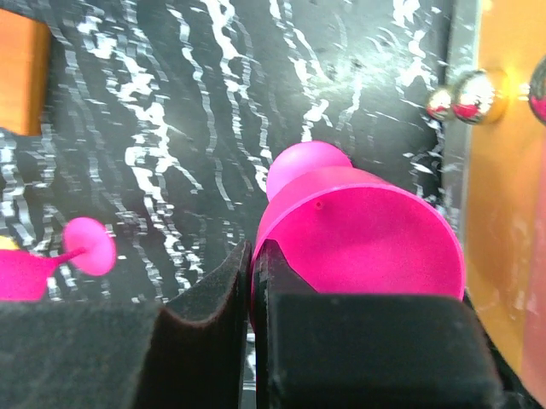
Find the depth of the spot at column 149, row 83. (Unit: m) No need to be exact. Maybe 0.33 m.
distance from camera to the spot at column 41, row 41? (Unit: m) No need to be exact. Roughly 0.34 m from the viewpoint.
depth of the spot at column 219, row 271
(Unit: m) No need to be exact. I'd say 0.10 m.
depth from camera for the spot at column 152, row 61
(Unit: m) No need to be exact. Roughly 0.32 m.
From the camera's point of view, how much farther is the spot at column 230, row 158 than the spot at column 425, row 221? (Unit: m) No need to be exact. The spot at column 230, row 158 is 0.18 m farther back.
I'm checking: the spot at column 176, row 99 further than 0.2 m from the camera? Yep.
